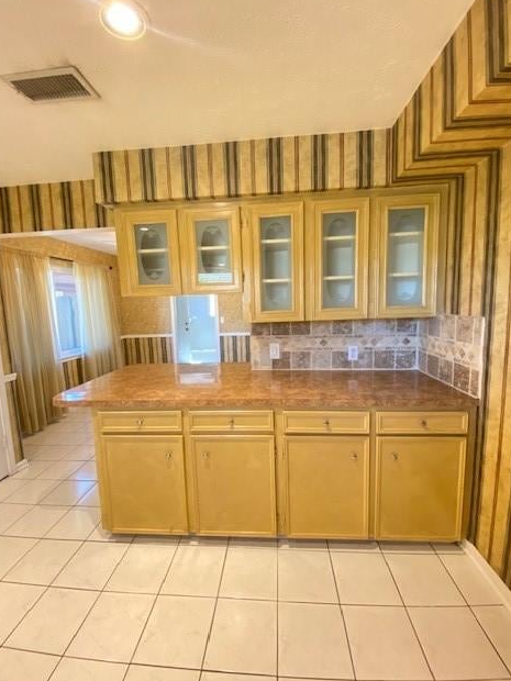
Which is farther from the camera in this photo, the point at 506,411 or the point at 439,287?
the point at 439,287

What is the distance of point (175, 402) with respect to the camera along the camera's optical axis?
6.15ft

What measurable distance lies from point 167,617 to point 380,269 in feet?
7.35

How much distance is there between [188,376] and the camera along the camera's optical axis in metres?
2.44

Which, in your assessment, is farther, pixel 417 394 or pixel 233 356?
pixel 233 356

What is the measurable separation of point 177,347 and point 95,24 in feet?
17.2

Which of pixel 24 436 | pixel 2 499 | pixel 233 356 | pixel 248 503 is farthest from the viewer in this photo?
pixel 233 356

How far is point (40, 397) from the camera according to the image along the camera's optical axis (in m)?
3.96

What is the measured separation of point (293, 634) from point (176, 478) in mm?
962

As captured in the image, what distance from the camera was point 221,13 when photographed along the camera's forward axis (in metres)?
1.08

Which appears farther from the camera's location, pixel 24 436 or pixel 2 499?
pixel 24 436

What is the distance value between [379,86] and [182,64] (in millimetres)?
899

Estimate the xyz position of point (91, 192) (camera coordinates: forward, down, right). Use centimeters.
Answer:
(247, -116, -128)

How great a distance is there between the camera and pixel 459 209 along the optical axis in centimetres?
186

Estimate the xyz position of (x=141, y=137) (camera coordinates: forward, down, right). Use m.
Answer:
(1.89, -1.22, -0.69)

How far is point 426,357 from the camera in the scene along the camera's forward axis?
2.26 meters

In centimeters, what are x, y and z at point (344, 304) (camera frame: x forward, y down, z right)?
(212, -24, 59)

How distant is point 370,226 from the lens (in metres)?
2.03

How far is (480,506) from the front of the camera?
5.89 feet

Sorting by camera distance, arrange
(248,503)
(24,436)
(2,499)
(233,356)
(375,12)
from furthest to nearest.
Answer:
1. (233,356)
2. (24,436)
3. (2,499)
4. (248,503)
5. (375,12)

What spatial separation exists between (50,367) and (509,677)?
4.77m

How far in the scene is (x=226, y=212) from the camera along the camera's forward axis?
2.11 metres

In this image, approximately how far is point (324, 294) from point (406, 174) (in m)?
0.82
